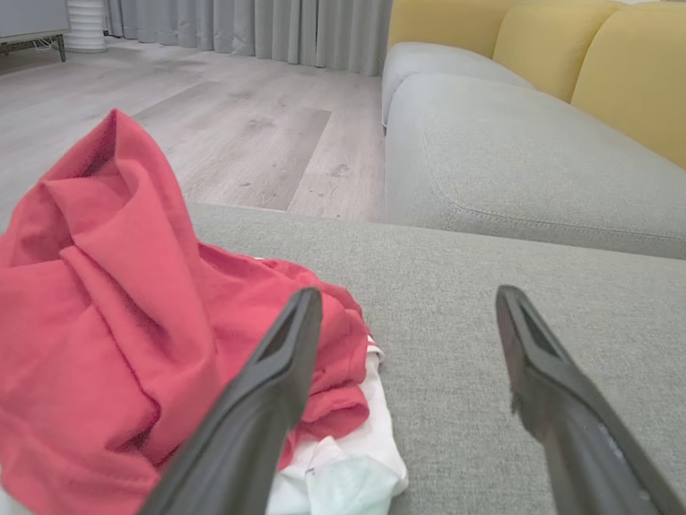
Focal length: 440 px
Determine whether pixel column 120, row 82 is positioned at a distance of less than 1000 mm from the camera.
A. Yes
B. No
B
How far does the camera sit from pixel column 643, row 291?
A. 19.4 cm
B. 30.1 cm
B
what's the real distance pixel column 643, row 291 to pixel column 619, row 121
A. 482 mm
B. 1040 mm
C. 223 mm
B
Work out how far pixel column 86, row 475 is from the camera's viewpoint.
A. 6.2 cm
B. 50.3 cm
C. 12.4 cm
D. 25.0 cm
C
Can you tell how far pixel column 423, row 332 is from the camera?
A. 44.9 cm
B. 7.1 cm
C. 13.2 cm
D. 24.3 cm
D
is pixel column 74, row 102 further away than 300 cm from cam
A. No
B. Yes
A
